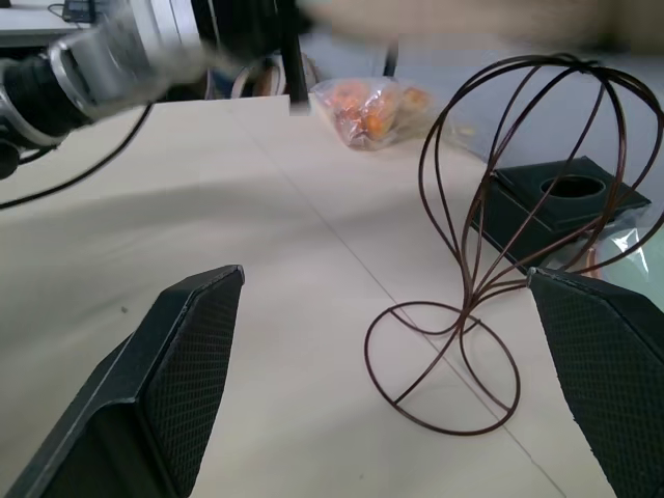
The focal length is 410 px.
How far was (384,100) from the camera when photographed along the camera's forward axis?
0.73 meters

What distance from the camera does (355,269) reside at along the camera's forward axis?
0.48 metres

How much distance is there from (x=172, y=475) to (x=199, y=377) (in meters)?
0.02

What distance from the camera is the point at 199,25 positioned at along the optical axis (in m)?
0.27

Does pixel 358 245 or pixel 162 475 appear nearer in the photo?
pixel 162 475

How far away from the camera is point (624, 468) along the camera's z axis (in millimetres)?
69

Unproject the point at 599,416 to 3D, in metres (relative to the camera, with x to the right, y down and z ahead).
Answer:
(0.051, 0.031, 0.075)

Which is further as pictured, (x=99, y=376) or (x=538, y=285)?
(x=538, y=285)

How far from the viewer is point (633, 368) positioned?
6.6cm

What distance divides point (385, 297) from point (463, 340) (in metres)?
0.09

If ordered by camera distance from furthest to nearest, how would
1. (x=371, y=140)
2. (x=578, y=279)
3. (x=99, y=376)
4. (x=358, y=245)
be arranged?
(x=371, y=140) → (x=358, y=245) → (x=578, y=279) → (x=99, y=376)

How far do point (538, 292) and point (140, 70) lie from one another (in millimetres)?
305

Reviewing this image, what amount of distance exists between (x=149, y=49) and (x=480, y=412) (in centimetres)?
39.3

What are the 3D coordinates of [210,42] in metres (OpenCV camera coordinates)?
(-0.079, -0.140, 0.278)

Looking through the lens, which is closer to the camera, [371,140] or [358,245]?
[358,245]

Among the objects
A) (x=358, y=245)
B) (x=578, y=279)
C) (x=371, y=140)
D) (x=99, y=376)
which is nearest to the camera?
(x=99, y=376)

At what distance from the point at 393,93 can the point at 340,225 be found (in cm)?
33.6

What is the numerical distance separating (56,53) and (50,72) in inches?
0.56

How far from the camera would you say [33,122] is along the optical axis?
0.31 m

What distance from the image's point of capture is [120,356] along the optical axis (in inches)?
2.49

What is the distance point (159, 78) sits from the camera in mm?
302

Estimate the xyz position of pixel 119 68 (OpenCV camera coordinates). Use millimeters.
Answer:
(-150, -130, 296)

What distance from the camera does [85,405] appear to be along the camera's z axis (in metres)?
0.06
